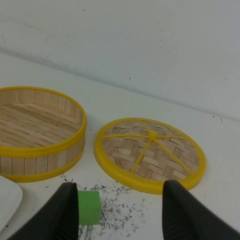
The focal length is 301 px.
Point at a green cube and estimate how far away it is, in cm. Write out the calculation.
Position in the image: (88, 206)
Opposite edges: (88, 191), (89, 225)
Apparent size = √((89 - 88)² + (225 - 191)²) = 34 px
Real size ≈ 4.8 cm
Depth = focal length · real size / apparent size = 301 · 4.8 / 34 = 42.5 cm
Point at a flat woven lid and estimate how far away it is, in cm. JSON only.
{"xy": [150, 153], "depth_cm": 55.8}
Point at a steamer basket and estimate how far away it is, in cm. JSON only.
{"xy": [21, 133], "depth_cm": 56.5}
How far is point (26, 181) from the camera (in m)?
0.497
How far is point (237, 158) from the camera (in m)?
0.641
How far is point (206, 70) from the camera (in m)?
0.739
